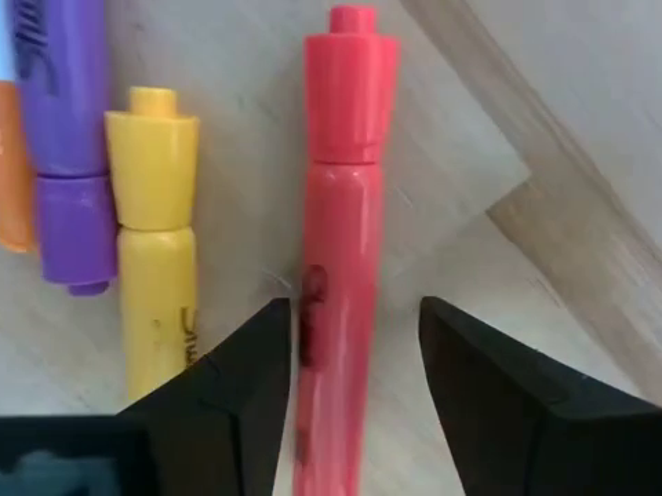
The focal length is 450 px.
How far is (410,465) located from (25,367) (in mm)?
117

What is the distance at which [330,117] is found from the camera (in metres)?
0.085

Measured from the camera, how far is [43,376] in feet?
0.426

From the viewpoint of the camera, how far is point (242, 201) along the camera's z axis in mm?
110

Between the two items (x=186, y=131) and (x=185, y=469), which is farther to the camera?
(x=186, y=131)

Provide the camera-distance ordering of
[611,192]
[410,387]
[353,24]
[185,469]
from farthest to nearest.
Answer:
[410,387] > [611,192] > [353,24] > [185,469]

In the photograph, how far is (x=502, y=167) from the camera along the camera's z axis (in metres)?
0.103

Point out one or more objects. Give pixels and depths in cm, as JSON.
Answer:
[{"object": "yellow marker", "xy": [156, 248], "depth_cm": 9.7}, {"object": "red marker", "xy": [345, 207], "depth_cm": 8.9}]

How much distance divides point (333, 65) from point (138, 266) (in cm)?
5.9

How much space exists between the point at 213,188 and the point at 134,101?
0.088ft

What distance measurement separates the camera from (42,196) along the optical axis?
0.095 m

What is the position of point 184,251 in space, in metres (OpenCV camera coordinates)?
(-0.033, 0.001, 0.100)

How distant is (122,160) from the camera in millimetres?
91

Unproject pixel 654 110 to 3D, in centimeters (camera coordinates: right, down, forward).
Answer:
(7.0, -3.0, 9.8)

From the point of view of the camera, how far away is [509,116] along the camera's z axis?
10.0 cm

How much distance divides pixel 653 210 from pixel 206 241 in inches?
4.26

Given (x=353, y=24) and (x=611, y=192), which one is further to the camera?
(x=611, y=192)

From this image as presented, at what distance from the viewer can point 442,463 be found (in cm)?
13.3
